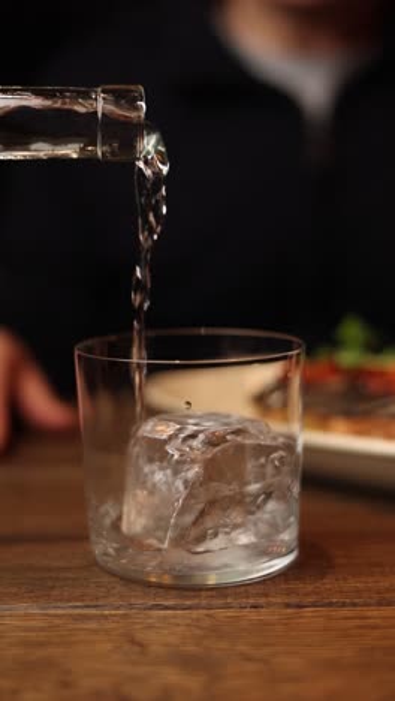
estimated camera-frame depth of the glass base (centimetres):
50
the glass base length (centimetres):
7
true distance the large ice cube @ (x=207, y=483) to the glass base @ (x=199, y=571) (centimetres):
3
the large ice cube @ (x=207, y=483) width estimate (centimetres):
6
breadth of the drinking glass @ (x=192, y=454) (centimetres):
8
